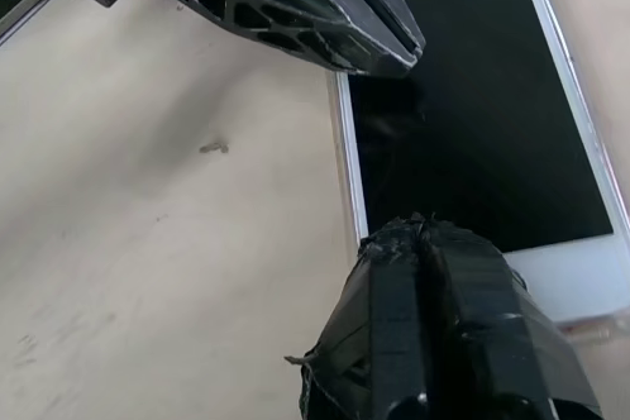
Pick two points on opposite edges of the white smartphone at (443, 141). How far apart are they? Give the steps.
Real size ≈ 6.0 cm
Endpoints: (343, 178), (581, 92)
Apparent size = √((581 - 343)² + (178 - 92)²) = 253 px
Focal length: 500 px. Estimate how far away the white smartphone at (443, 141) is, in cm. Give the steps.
Depth = focal length × real size / apparent size = 500 × 6.0 / 253 = 11.9 cm
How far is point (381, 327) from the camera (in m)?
0.061
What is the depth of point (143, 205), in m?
0.134
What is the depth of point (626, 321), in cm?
10.1
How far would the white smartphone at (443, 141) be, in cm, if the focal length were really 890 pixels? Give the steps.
Depth = focal length × real size / apparent size = 890 × 6.0 / 253 = 21.1 cm
